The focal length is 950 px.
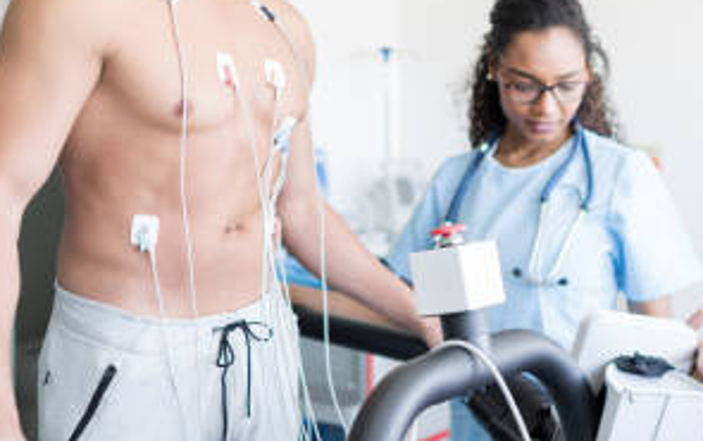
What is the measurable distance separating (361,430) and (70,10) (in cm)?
69

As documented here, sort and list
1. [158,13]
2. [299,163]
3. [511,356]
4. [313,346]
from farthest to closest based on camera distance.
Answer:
[313,346]
[299,163]
[158,13]
[511,356]

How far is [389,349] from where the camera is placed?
49.2 inches

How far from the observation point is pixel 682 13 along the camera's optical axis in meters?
2.85

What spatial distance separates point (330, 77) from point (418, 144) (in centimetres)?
46

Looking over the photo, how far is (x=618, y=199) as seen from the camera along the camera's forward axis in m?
1.57

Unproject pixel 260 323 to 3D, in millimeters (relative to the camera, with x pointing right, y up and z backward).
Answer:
(-122, -138, -1316)

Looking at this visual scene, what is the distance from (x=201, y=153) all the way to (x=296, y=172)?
252 millimetres

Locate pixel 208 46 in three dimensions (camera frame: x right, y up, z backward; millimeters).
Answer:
(-194, 238, -1290)

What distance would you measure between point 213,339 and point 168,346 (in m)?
0.06

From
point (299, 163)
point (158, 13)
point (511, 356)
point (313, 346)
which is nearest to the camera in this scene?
point (511, 356)

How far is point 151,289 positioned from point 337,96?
2.14 m

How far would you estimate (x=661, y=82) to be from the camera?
2.90 m

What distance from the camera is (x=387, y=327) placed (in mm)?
1273

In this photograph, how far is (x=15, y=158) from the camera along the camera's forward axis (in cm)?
106

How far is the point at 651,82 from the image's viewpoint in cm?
292

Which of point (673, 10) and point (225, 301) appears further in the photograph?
point (673, 10)

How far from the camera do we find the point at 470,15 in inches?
133

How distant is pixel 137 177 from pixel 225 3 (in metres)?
0.29

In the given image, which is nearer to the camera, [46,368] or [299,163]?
[46,368]

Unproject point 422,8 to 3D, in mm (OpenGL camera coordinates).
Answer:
(268, 794, -3483)

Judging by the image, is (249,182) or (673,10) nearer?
(249,182)

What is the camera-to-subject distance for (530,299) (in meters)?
1.56
